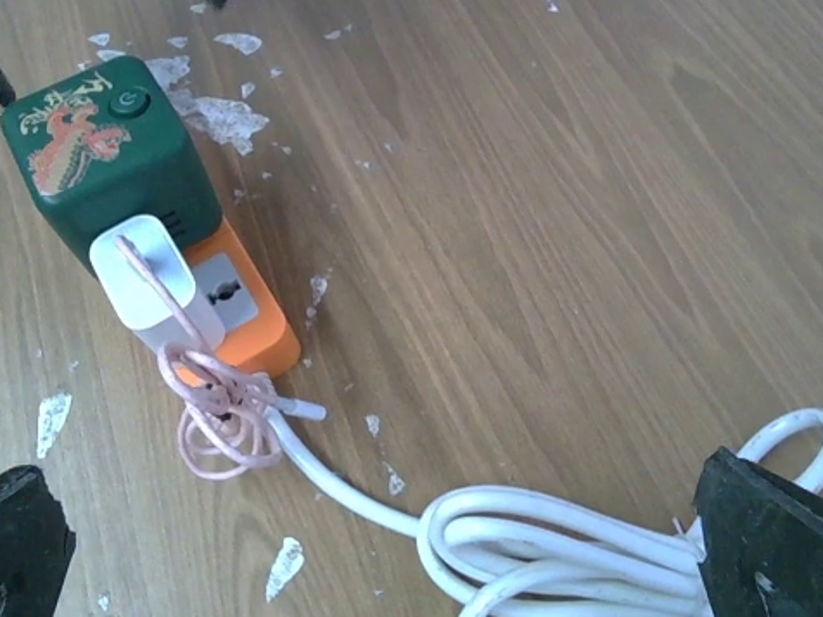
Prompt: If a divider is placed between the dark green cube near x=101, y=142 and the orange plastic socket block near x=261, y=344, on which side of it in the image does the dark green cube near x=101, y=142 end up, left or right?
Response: left

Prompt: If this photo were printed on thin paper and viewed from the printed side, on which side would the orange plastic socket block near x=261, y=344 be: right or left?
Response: left

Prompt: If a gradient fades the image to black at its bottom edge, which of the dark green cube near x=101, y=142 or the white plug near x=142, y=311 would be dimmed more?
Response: the white plug

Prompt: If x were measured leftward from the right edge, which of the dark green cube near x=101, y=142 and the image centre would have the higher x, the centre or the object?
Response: the object

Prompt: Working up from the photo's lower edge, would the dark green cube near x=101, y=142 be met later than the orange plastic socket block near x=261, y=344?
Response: yes

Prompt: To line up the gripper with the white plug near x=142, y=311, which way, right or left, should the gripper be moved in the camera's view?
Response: left

